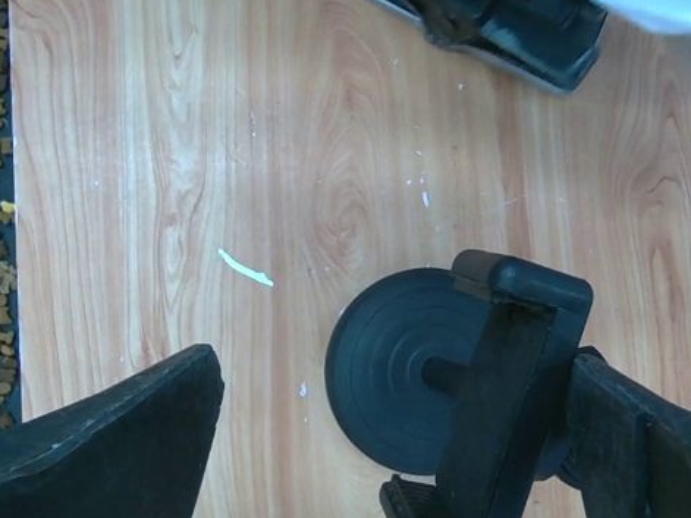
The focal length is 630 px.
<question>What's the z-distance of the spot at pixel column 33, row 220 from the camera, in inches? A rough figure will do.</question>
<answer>Estimated at 13in.</answer>
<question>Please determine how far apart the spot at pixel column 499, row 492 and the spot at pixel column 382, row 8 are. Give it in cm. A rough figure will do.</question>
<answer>Best guess: 30cm.</answer>
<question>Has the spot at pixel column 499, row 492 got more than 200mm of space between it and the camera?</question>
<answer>Nope</answer>
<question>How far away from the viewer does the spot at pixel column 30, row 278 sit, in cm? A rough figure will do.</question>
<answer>33cm.</answer>
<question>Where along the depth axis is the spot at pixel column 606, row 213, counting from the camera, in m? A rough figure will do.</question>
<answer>0.37m.</answer>
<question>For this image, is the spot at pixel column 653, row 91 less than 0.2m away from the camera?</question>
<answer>Nope</answer>
